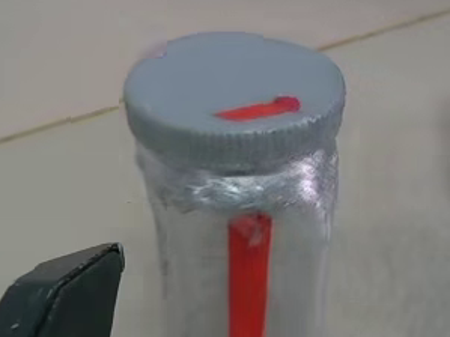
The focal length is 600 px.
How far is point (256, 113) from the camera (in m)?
0.12
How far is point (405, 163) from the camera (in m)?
0.28
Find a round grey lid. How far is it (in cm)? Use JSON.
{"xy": [225, 100], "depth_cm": 12.3}
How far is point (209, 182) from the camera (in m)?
0.12
